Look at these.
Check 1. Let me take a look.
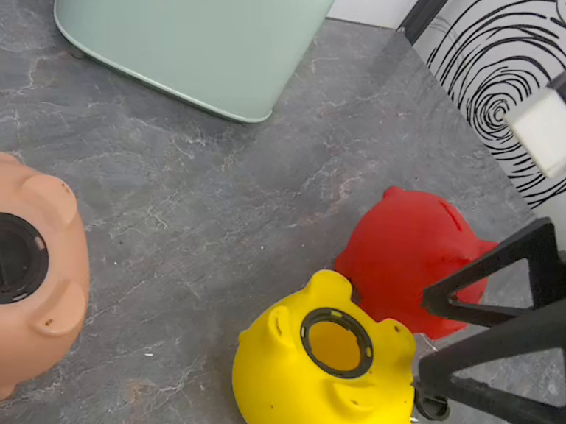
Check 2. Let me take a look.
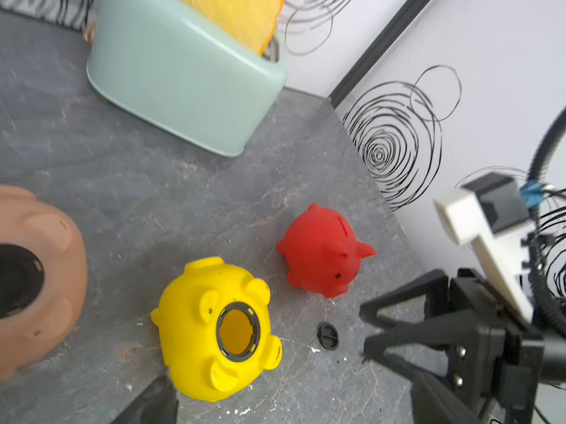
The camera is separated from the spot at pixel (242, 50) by 36.5 cm.
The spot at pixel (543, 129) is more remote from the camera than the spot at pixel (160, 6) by 24.5 cm.
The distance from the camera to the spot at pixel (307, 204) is 56.2 cm.
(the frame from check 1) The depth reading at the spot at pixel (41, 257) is 23.1 cm.
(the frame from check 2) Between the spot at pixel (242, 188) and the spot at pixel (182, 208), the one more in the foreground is the spot at pixel (182, 208).
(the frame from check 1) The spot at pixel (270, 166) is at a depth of 51.6 cm.
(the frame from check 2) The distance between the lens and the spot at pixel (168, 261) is 35.8 cm.
